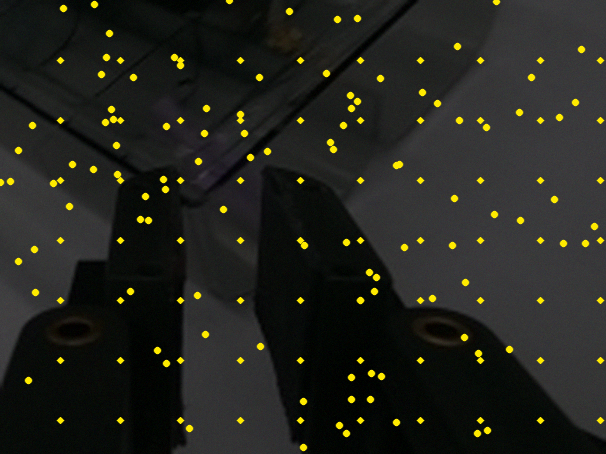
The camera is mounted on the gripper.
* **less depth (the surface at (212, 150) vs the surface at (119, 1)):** the surface at (212, 150)
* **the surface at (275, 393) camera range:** 14.9 cm
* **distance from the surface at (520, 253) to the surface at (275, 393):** 6.6 cm
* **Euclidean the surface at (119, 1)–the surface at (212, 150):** 12.1 cm
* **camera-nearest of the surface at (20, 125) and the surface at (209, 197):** the surface at (209, 197)
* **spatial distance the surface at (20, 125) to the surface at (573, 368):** 13.9 cm
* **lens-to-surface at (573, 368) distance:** 15.2 cm
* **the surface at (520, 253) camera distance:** 16.9 cm
